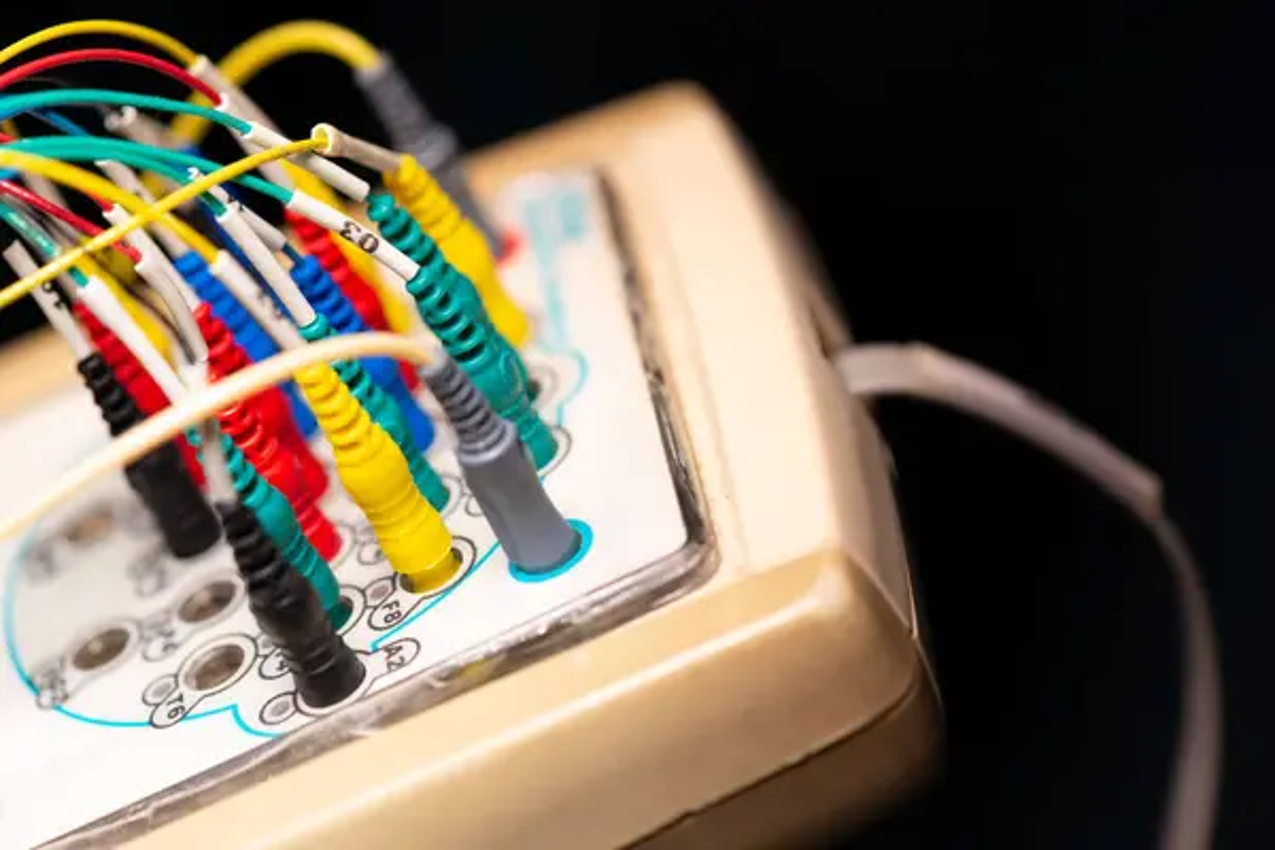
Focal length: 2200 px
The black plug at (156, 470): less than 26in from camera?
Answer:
yes
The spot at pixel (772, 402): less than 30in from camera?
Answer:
yes
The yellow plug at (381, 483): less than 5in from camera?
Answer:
no
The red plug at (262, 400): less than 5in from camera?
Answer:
no
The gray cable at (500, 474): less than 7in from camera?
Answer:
no
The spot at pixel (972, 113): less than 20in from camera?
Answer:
yes
